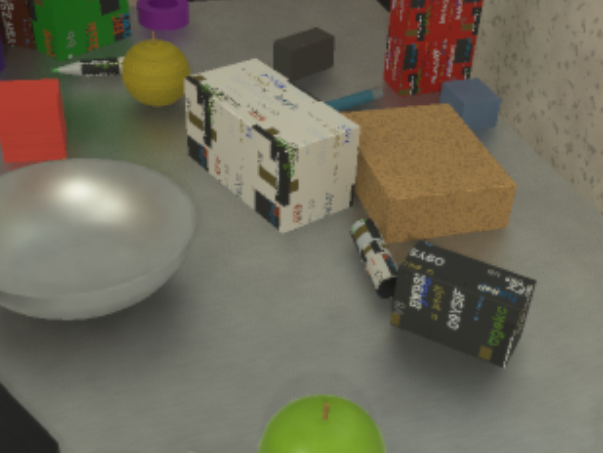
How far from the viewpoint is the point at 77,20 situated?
0.868m

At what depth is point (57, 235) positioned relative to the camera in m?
0.627

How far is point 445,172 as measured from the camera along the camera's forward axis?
656 mm

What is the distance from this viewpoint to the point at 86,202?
0.639 meters

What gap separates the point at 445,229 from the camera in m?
0.654

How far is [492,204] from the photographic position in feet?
2.139

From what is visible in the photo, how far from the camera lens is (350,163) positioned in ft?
2.162

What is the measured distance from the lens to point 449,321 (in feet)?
1.782
